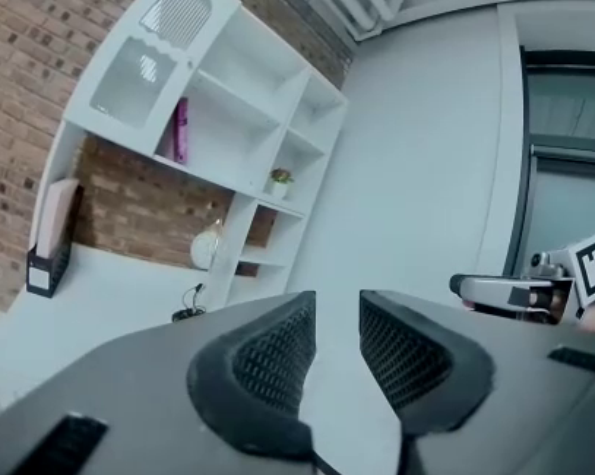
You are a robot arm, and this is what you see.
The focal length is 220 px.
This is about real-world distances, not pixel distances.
<question>Checking: how far is point (152, 170) from point (471, 48)?</question>
<answer>68.9 inches or so.</answer>
<question>What is the distance between the camera and point (234, 32)?</question>
<answer>Roughly 28.0 inches from the viewpoint.</answer>
<question>What's the distance to point (525, 56) from the camera position?</question>
<answer>Close to 23.6 inches.</answer>
<question>If you measured from the camera, would point (152, 170) or point (303, 241) be closer?</question>
<answer>Should be point (152, 170).</answer>
<question>What's the distance to point (250, 56) from the camera position?</question>
<answer>That's 33.8 inches.</answer>
<question>For this image, determine the depth of point (277, 129).</question>
<answer>It's about 34.3 inches away.</answer>
